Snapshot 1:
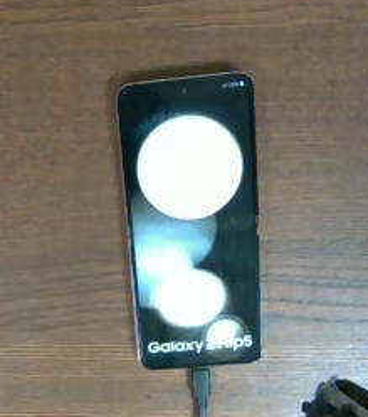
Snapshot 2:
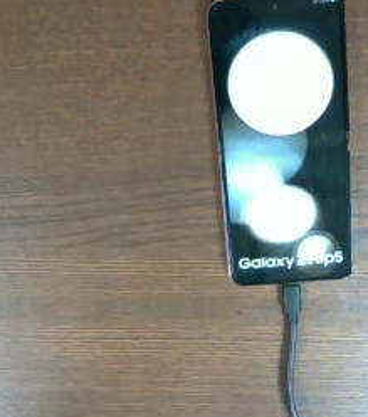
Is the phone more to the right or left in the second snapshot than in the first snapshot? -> right
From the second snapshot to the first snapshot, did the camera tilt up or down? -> up
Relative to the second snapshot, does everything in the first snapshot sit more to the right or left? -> left
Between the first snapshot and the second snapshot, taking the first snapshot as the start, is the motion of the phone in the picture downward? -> no
